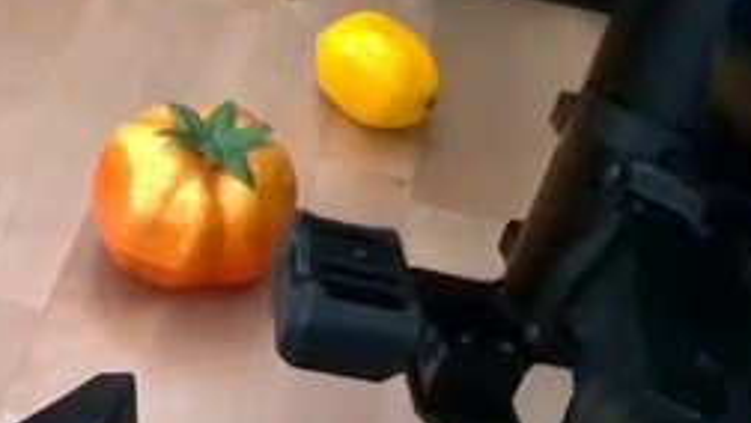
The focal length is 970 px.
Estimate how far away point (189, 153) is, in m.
0.365
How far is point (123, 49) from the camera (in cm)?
49.7
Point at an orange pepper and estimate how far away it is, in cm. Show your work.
Pixel: (186, 195)
Edges: (90, 202), (293, 193)
Size in the image = sqrt((293 - 90)**2 + (202 - 193)**2) = 203 px
Actual size ~ 8.0 cm
Depth = focal length * actual size / size in the image = 970 * 8.0 / 203 = 38.2 cm
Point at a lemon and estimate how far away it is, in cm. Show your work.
Pixel: (379, 70)
Edges: (314, 70), (439, 70)
Size in the image = 439 - 314 = 125 px
Actual size ~ 6.0 cm
Depth = focal length * actual size / size in the image = 970 * 6.0 / 125 = 46.6 cm
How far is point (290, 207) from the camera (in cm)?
38.4
